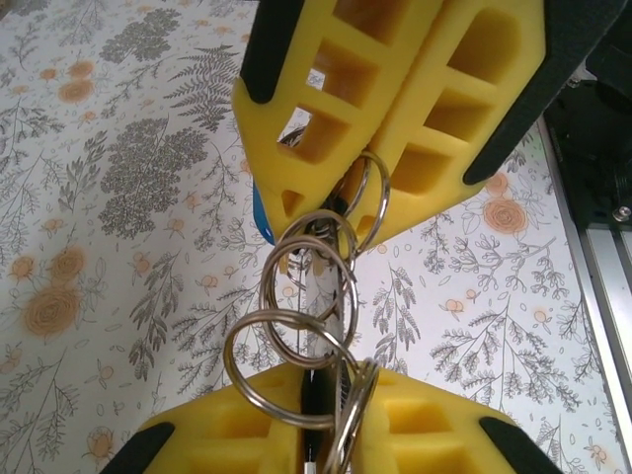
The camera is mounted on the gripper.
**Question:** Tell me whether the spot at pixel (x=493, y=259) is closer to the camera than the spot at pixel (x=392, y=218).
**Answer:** No

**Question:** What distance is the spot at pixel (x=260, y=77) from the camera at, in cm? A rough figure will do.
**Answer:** 6 centimeters

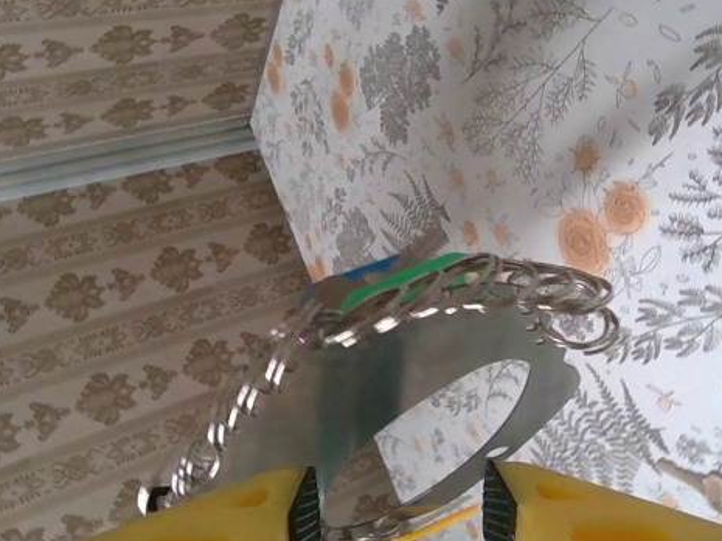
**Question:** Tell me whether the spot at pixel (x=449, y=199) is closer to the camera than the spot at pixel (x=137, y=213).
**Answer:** Yes

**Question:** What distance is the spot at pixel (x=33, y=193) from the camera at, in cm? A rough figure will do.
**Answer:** 85 centimeters

